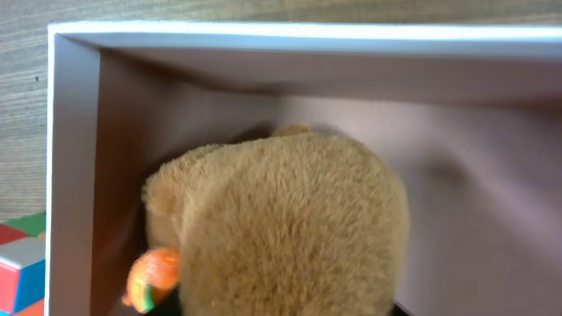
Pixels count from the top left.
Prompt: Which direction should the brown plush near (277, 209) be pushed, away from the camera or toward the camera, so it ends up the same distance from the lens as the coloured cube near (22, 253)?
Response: away from the camera

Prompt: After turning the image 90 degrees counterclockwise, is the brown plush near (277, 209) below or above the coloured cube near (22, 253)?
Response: above

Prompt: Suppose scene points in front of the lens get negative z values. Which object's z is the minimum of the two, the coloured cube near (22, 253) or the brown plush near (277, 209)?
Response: the coloured cube

